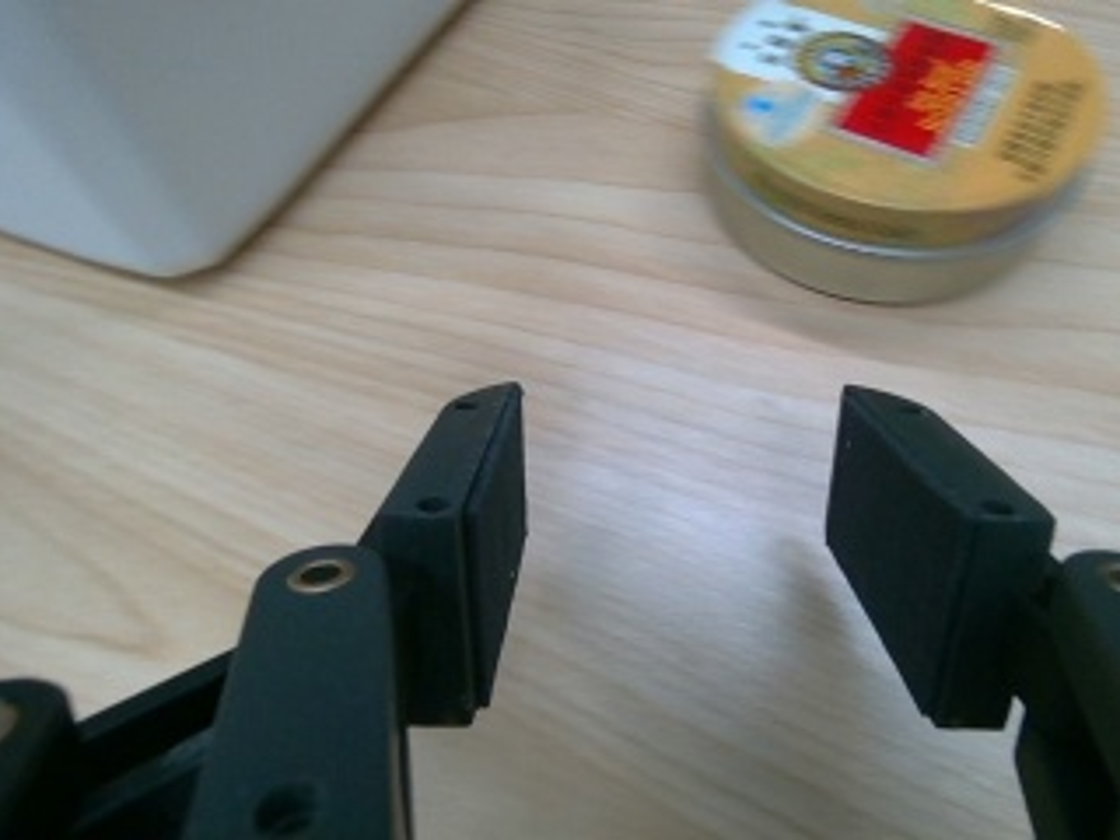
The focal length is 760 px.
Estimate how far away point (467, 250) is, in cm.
15.3
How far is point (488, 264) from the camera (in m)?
0.151
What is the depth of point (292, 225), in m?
0.159
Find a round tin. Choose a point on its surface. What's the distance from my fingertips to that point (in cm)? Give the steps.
Where the fingertips would meet: pixel (678, 464), depth ≈ 11.2 cm
Round tin: pixel (904, 120), depth ≈ 13.1 cm
Forward = object depth − fingertip depth = 13.1 − 11.2 = 1.9 cm
Right of the fingertips ≈ 4.1 cm
Down from the fingertips ≈ -5.8 cm
Straight-line distance = √(forward² + right² + down²) = √(1.9² + 4.1² + (-5.8)²) = 7.4 cm
